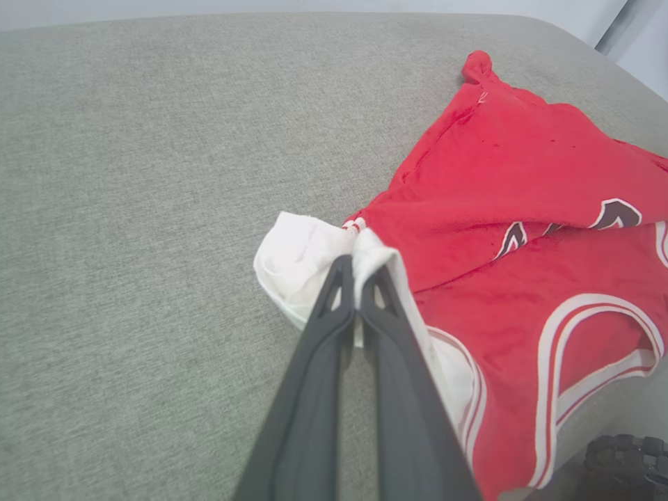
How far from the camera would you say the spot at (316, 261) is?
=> About 13.4 centimetres.
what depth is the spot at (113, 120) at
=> About 25.0 centimetres.
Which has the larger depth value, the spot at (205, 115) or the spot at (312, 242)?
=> The spot at (205, 115).
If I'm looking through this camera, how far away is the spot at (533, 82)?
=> About 36.7 centimetres.
